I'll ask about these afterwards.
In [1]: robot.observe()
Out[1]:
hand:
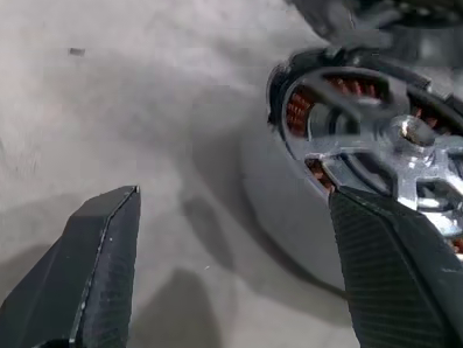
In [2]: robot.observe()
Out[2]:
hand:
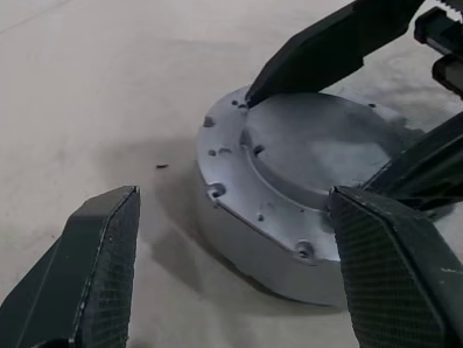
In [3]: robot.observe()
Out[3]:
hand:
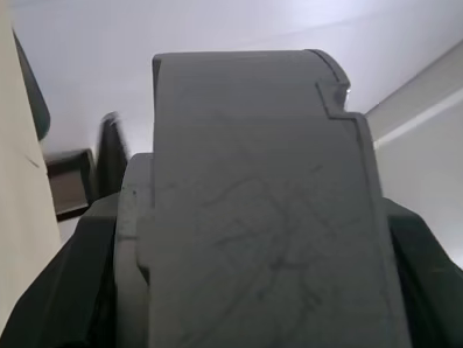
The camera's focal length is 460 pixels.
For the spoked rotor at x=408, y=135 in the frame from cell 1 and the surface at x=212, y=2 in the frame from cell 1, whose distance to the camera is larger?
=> The surface at x=212, y=2 in the frame from cell 1
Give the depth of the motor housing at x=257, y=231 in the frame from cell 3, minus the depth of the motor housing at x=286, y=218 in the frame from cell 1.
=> -0.071 m
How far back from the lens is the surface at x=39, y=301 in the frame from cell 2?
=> 0.063 m
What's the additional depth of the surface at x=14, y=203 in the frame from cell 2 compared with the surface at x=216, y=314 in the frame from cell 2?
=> 0.022 m
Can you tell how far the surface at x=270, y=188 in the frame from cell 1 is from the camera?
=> 0.136 m
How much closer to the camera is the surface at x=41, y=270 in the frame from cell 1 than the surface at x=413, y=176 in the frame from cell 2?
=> 0.057 m
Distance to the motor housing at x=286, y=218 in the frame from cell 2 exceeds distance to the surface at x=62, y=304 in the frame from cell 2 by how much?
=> 0.071 m
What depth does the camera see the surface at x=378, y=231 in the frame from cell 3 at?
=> 0.066 m
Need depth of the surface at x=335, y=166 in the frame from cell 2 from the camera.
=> 0.146 m
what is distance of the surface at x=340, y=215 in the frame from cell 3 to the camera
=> 0.065 m
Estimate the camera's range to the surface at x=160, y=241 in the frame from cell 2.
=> 0.161 m
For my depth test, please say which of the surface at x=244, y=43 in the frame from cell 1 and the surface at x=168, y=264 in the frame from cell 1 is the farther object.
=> The surface at x=244, y=43 in the frame from cell 1
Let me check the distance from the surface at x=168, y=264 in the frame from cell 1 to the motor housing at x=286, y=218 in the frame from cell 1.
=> 0.036 m
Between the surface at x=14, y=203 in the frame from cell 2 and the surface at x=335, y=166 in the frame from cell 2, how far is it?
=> 0.116 m
